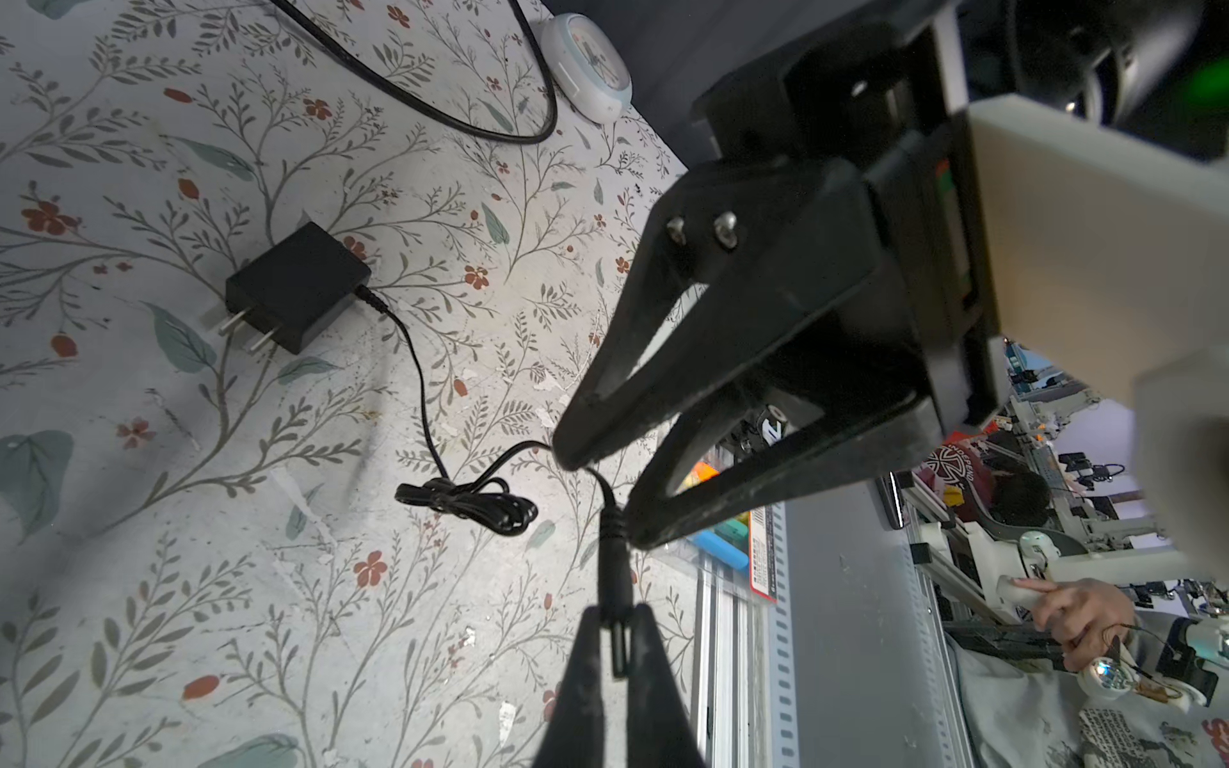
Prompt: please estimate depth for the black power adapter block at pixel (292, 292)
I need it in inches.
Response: 7.8

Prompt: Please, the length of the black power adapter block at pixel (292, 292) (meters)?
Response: 0.053

